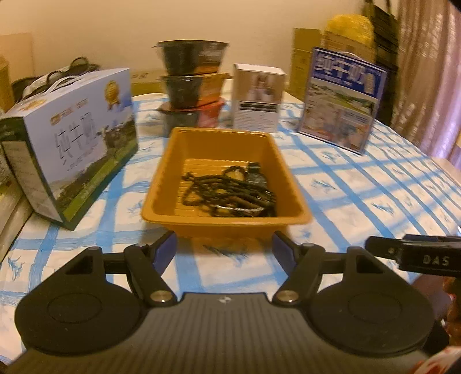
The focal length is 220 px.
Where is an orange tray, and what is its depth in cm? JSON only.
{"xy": [197, 151], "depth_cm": 45.7}
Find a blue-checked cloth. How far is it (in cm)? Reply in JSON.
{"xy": [391, 191], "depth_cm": 42.0}
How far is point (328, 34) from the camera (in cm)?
72.6
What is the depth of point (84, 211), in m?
0.312
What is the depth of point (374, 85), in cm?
44.7
